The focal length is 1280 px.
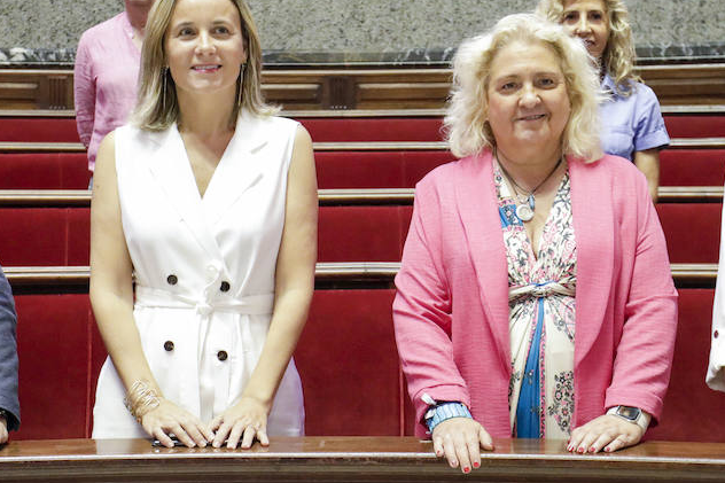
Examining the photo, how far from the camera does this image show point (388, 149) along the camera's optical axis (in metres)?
3.58

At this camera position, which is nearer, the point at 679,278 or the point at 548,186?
the point at 548,186

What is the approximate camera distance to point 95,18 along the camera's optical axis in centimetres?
532

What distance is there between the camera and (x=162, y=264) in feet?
5.91

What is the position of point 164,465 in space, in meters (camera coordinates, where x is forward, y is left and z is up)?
(1.44, 0.22, -0.25)

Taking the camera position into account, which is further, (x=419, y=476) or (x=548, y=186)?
(x=548, y=186)

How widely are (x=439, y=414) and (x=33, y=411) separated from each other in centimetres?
96

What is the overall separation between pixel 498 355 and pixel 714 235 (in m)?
1.25

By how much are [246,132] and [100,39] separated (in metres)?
1.20

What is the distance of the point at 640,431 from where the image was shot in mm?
1551

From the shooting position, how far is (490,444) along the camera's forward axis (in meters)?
1.46

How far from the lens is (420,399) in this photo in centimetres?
158

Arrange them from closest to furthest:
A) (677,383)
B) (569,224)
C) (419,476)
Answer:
(419,476) < (569,224) < (677,383)

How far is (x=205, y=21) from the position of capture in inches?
71.4

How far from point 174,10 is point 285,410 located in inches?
23.4

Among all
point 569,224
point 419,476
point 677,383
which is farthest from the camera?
point 677,383

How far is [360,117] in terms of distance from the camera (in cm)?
432

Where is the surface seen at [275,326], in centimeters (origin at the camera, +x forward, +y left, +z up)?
(176, 12, -12)

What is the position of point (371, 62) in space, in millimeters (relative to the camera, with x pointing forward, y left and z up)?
(5280, -35, 739)

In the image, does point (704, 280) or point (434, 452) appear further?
point (704, 280)

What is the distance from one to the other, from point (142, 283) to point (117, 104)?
44.9 inches

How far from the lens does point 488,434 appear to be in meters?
1.49

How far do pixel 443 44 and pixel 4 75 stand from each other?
1.80 meters
